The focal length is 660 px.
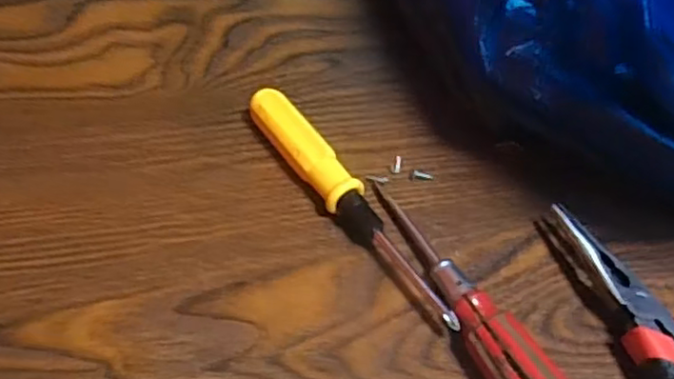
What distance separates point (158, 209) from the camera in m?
0.327

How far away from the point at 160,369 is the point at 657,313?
0.692ft

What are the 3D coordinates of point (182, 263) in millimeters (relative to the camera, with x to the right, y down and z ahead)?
(-71, 34, 306)

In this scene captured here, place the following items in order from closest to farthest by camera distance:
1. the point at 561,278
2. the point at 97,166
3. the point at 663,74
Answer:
1. the point at 663,74
2. the point at 561,278
3. the point at 97,166

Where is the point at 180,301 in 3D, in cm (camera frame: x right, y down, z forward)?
(-6.9, 4.9, 29.2)

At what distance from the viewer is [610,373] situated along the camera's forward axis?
277 mm

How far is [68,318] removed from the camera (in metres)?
0.287

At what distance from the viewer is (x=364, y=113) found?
0.362 metres

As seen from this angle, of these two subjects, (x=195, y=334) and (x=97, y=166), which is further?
(x=97, y=166)

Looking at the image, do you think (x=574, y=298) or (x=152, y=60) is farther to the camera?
(x=152, y=60)

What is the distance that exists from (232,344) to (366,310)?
0.059m

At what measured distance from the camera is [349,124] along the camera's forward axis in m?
0.356

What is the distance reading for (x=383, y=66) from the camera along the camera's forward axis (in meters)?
0.384

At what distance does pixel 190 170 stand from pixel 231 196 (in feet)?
0.089

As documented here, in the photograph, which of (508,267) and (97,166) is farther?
(97,166)

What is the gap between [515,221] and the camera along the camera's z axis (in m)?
0.326

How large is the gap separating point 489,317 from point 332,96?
0.517 feet

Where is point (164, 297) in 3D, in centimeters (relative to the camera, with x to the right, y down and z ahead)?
(-7.6, 4.8, 29.4)

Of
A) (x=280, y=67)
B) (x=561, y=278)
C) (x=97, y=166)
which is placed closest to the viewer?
(x=561, y=278)

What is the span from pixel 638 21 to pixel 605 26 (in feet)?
0.047

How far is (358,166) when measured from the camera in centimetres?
34.0

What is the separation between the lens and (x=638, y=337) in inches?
10.70

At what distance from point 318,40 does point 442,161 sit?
0.110 meters
